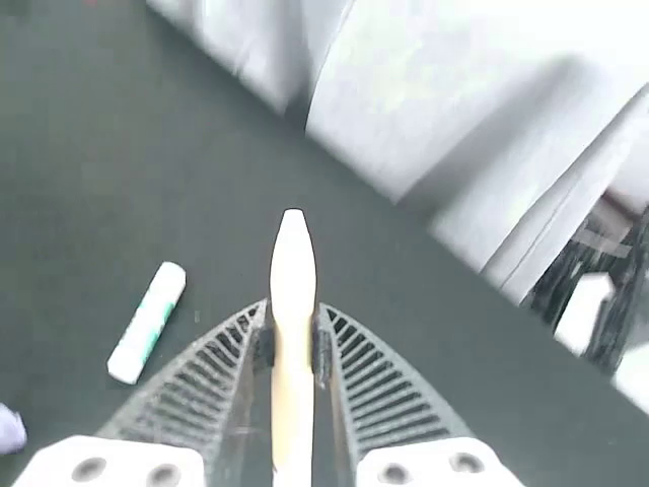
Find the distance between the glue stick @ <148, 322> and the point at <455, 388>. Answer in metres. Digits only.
0.253
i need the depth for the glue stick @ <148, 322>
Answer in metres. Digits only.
0.342
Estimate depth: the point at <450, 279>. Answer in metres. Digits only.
0.438
